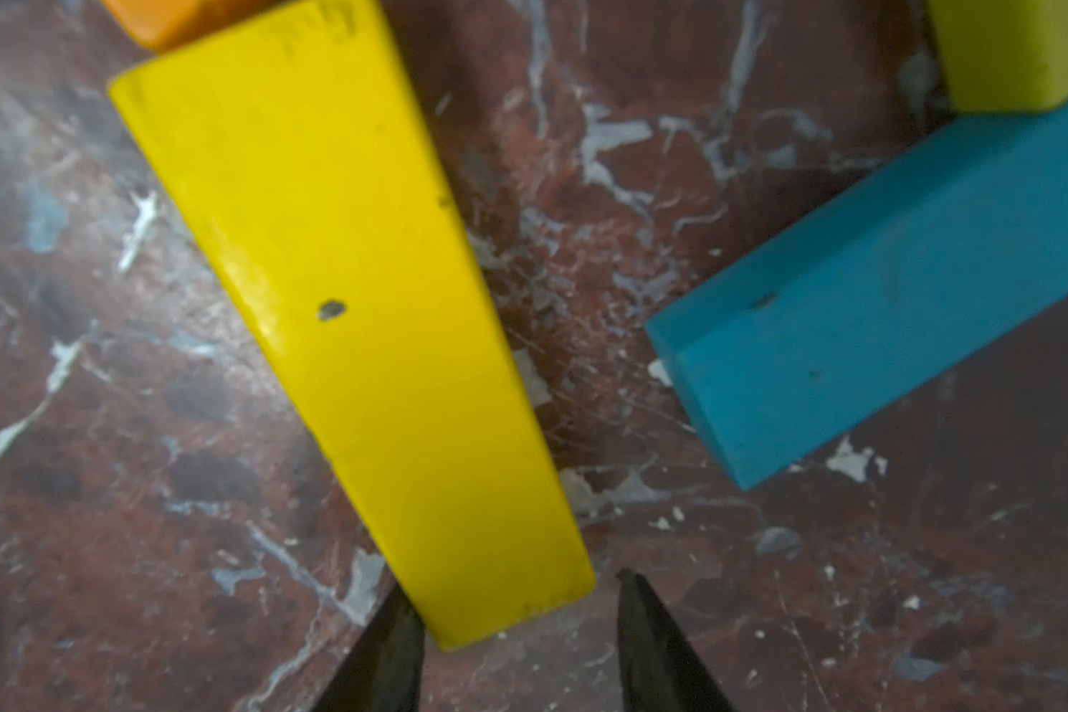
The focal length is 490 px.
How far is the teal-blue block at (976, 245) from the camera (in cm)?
7.6
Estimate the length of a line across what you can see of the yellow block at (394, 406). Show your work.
Actual size: about 9.0 cm
Endpoints: (235, 28), (490, 634)
Size in the image = sqrt((490 - 235)^2 + (634 - 28)^2) = 657 px
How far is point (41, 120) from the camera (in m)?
0.063
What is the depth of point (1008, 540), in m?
0.119
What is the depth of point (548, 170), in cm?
7.4
